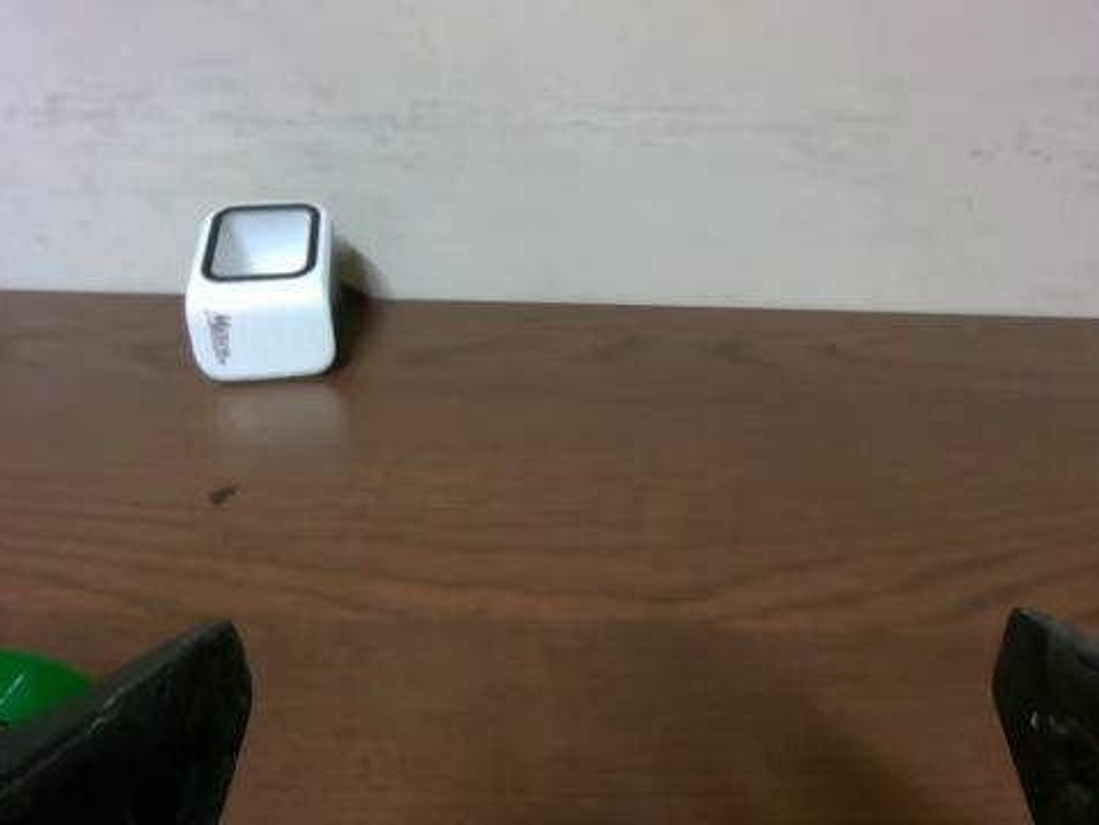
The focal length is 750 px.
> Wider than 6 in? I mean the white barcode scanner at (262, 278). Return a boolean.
False
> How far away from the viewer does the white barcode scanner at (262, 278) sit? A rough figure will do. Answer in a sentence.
The distance from the camera to the white barcode scanner at (262, 278) is 0.48 m.
